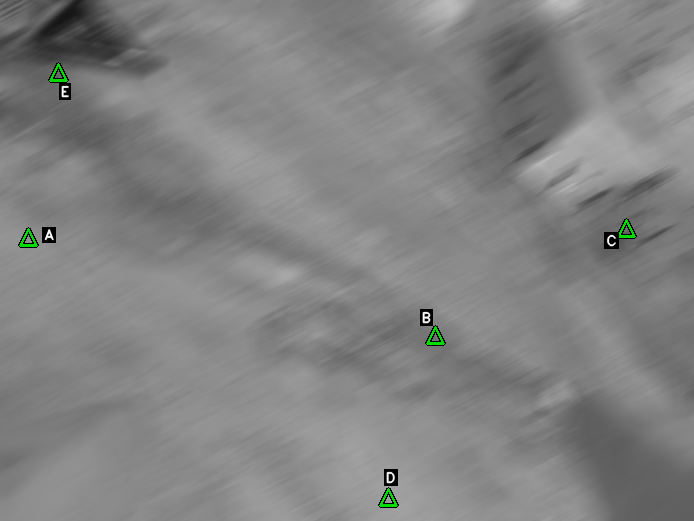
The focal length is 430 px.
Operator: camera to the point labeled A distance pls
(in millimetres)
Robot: 188
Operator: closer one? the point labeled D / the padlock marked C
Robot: point labeled D
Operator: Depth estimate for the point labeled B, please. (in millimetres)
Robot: 279
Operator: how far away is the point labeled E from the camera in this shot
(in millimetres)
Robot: 235
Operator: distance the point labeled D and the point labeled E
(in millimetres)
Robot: 290
